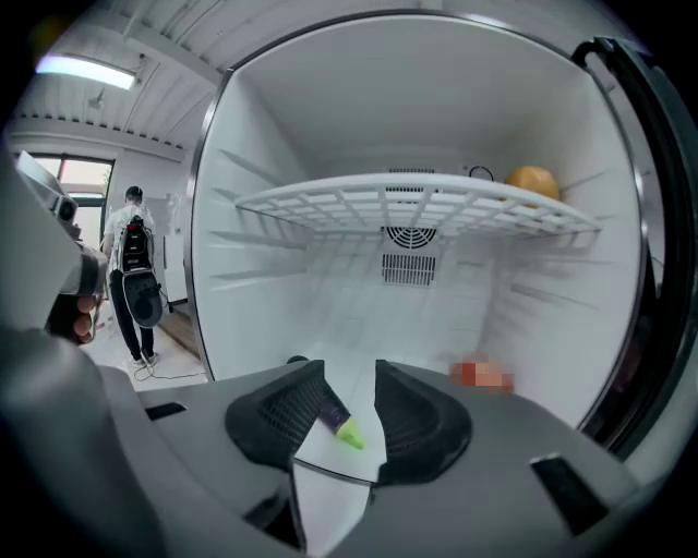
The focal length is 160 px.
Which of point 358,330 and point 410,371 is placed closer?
point 410,371

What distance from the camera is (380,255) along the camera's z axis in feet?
0.895

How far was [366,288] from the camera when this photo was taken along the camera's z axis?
0.938 ft

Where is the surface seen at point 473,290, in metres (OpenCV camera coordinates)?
(0.208, 0.020, 0.235)

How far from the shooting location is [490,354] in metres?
0.208

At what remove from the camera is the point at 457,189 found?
0.288ft

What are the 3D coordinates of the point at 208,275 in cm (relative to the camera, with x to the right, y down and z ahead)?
(-12.8, -0.3, 12.4)

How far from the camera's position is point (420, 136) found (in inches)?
7.70

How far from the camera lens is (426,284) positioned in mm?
257

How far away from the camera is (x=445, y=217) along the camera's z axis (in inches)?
6.22

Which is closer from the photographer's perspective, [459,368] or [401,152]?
[459,368]

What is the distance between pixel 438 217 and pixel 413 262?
104mm

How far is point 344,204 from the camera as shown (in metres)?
0.147

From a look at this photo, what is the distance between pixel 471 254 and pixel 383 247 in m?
0.148

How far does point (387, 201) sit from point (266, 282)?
0.169 m

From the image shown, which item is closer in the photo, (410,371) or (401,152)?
(410,371)

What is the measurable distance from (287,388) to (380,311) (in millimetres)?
233
